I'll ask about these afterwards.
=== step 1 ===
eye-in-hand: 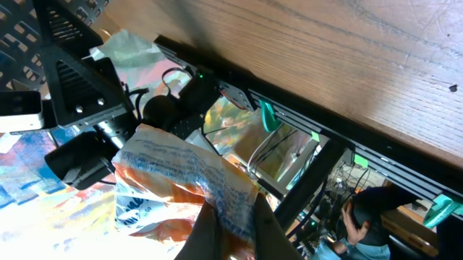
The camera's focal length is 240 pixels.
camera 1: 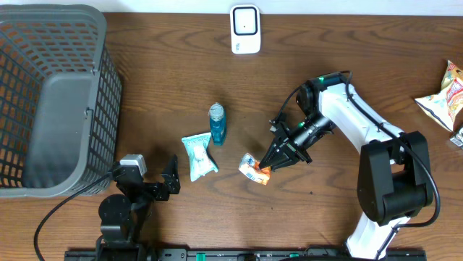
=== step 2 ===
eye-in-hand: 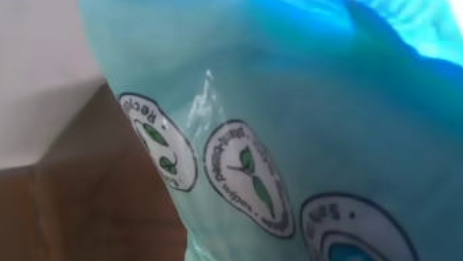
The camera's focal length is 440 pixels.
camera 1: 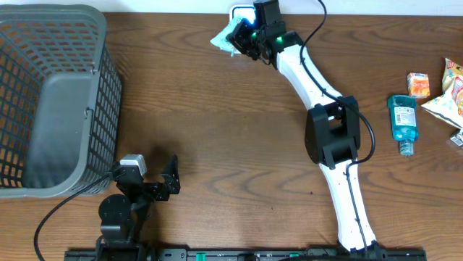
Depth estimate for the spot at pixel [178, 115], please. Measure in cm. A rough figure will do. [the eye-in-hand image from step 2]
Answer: 8 cm
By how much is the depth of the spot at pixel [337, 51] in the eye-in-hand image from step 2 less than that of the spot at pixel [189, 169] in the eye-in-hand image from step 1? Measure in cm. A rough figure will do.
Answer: 3 cm
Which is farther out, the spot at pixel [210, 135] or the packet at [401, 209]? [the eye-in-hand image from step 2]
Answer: the spot at pixel [210, 135]
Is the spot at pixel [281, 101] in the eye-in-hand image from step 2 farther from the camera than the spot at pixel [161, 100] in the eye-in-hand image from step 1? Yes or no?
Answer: no
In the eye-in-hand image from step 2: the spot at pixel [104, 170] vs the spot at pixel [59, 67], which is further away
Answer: the spot at pixel [104, 170]
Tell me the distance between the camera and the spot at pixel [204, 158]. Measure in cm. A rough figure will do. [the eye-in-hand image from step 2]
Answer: 8 cm
